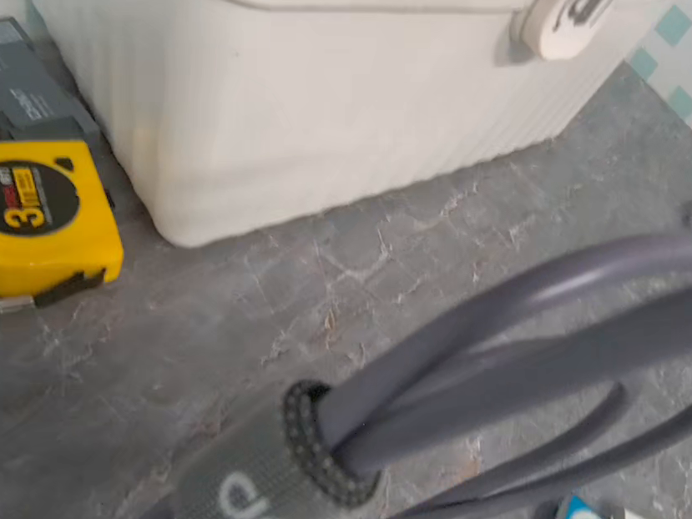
Estimate the true distance between the yellow tape measure at (23, 216) and the spot at (419, 120).
A) 35 millimeters B) 163 millimeters C) 75 millimeters D) 352 millimeters
Answer:
B
Relative to the camera, is the spot at (419, 120) nearer than the yellow tape measure at (23, 216)?
A) Yes B) No
Answer:
B
Tell me the distance from the camera to the spot at (282, 5).
A) 157 millimeters B) 84 millimeters C) 291 millimeters
Answer:
A
Using depth, how far is the spot at (521, 7) from the spot at (62, 363)?
A) 129 millimeters B) 214 millimeters
Answer:
B
Roughly how far is the spot at (162, 239) from the spot at (282, 5) in the actual scene?
A) 127 millimeters B) 70 millimeters C) 231 millimeters D) 419 millimeters
Answer:
A
